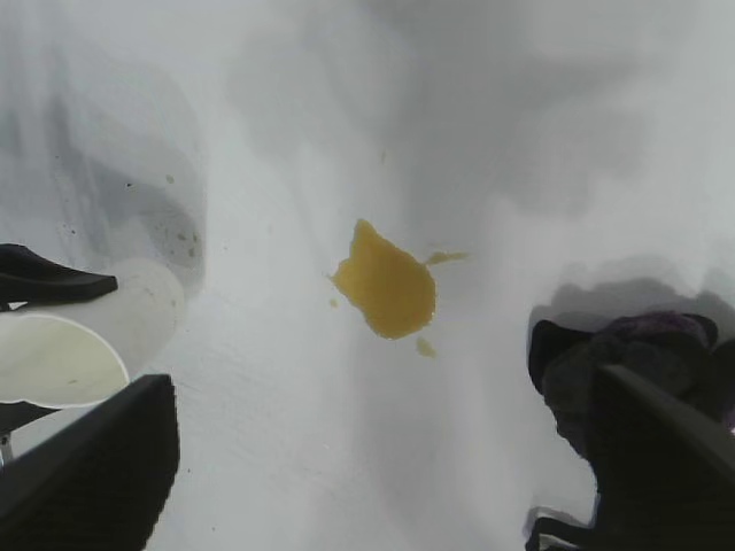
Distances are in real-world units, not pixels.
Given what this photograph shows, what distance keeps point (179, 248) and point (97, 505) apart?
10.86 inches

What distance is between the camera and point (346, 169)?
286 millimetres

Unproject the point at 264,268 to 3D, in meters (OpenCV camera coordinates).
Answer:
(-0.059, 0.003, 0.325)

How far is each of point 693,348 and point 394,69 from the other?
164 millimetres

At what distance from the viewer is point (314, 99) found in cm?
28.7

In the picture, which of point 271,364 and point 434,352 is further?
point 271,364

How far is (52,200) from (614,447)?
0.400m

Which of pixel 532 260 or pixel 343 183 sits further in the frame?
pixel 343 183

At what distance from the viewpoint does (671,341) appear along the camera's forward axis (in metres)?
0.200

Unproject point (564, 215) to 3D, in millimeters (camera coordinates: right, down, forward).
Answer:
(79, -19, 239)

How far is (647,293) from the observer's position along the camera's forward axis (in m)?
0.229

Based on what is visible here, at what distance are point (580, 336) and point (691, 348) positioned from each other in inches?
1.74

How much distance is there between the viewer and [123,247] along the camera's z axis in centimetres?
37.7

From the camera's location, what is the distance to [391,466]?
0.310 meters

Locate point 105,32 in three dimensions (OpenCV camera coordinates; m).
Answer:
(-0.155, -0.134, 0.347)

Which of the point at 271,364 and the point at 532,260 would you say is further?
the point at 271,364

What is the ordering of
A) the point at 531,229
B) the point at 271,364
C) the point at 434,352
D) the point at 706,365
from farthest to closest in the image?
the point at 271,364 > the point at 434,352 > the point at 531,229 > the point at 706,365

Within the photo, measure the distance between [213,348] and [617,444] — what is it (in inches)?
11.30

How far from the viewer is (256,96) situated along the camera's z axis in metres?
0.303

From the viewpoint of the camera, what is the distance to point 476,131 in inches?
9.87

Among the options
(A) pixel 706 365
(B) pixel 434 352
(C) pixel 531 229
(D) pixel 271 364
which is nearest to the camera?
(A) pixel 706 365

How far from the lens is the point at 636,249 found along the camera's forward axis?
0.749 ft

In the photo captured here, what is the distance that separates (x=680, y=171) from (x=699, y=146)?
10 millimetres
